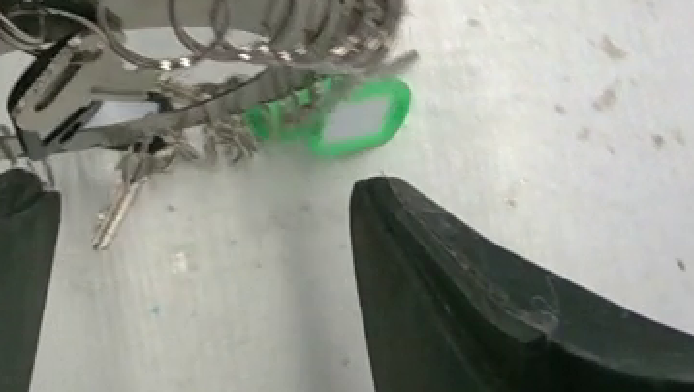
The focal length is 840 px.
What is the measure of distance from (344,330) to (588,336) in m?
0.21

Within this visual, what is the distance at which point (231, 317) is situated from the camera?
28.5cm

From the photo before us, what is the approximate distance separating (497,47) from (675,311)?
0.322 feet

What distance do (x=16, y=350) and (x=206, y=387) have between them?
16.9cm

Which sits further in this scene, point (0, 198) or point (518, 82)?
point (518, 82)

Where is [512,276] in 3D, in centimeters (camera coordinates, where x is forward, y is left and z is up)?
(10.1, -1.8, -0.9)

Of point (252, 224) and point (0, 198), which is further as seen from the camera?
point (252, 224)

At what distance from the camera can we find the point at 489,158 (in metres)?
0.29

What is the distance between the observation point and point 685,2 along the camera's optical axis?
28.9 cm

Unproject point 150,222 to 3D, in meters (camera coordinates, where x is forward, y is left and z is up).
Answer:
(0.287, 0.068, -0.009)

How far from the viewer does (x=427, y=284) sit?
0.333ft

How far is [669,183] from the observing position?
0.937 ft

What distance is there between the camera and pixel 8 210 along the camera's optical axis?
11.9 cm

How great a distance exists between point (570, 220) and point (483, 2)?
3.01 inches

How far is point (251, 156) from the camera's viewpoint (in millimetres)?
287

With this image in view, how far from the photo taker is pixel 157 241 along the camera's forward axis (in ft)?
0.94

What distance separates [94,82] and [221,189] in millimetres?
151

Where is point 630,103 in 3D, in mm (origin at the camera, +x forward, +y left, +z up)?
(287, -90, 31)

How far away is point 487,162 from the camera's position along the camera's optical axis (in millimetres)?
287

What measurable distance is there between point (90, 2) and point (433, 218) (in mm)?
60
